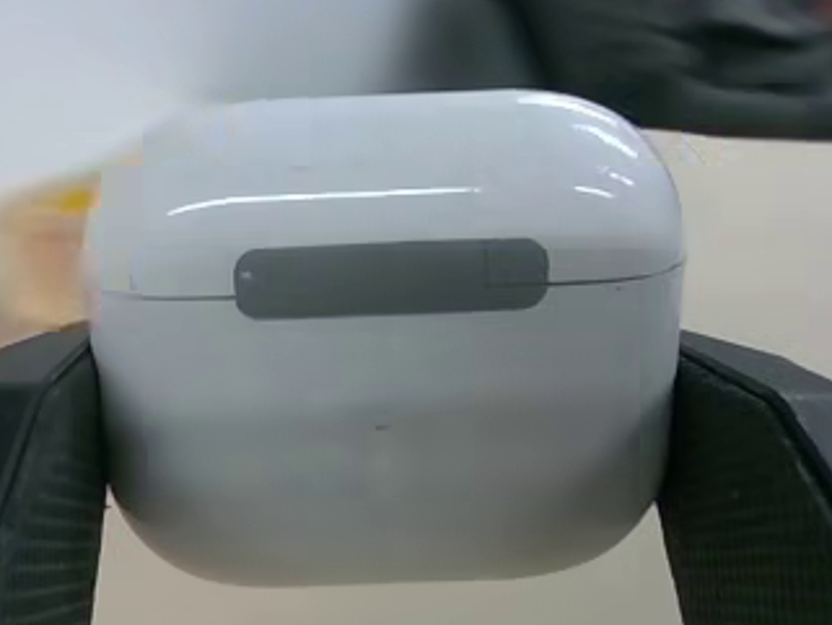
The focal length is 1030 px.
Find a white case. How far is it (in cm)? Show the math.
Position in the image: (387, 315)
Edge pixels: (94, 349), (677, 328)
Size in the image = sqrt((677 - 94)^2 + (349 - 328)^2) = 583 px
Physical size ≈ 4.9 cm
Depth = focal length * physical size / size in the image = 1030 * 4.9 / 583 = 8.7 cm
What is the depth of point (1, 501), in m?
0.067
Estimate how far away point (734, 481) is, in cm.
8.1
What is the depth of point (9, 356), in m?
0.090
